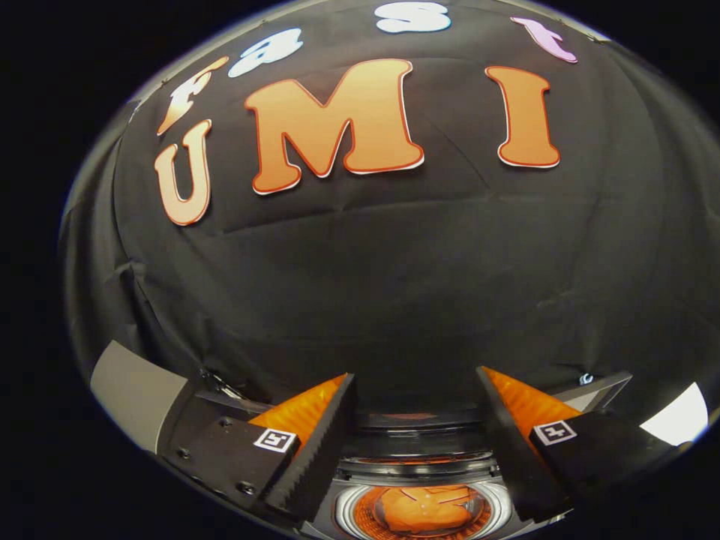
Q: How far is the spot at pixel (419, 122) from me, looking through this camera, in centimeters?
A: 39.7 cm
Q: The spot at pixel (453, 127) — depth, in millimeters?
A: 391 mm
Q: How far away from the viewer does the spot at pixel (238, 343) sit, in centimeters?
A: 81.2 cm
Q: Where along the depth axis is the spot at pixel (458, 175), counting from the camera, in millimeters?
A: 442 mm
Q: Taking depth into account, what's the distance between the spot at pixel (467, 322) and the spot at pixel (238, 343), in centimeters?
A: 82.6 cm
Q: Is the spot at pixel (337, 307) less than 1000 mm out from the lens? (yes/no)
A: yes
